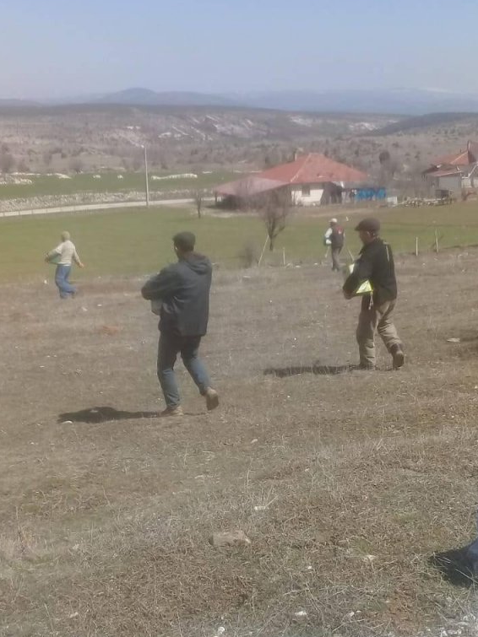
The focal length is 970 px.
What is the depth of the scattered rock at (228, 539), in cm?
475.8
